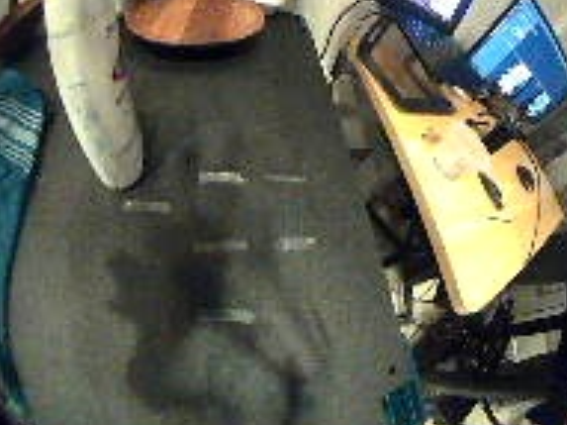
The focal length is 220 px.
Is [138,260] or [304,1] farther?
[304,1]

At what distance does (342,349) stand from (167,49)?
0.474 metres

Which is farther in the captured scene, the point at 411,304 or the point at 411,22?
the point at 411,304

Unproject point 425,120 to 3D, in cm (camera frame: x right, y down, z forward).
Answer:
(33.6, -21.5, 42.9)

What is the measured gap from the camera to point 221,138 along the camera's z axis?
0.256 m

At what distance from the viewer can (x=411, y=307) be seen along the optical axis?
0.951 m

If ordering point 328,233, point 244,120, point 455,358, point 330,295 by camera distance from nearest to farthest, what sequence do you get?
point 330,295, point 328,233, point 244,120, point 455,358

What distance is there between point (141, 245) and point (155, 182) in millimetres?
64

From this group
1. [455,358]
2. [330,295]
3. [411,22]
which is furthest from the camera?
[455,358]

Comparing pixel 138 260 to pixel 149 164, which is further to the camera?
pixel 149 164

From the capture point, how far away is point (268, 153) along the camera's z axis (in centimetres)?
26.5

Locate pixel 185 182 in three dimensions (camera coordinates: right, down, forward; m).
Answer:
(-0.102, -0.028, 0.226)

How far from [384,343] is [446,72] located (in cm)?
46.9

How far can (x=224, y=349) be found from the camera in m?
0.179

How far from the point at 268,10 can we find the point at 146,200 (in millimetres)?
477

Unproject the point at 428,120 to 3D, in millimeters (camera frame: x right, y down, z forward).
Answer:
(352, -220, 437)

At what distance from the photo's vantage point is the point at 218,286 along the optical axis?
0.652 feet

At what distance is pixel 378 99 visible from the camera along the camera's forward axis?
41.2 cm

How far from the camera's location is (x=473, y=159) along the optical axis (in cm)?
29.1

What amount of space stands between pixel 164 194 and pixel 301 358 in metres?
0.199

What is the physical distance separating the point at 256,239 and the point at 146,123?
0.619ft

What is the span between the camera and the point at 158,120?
0.798ft

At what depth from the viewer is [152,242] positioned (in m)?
0.198
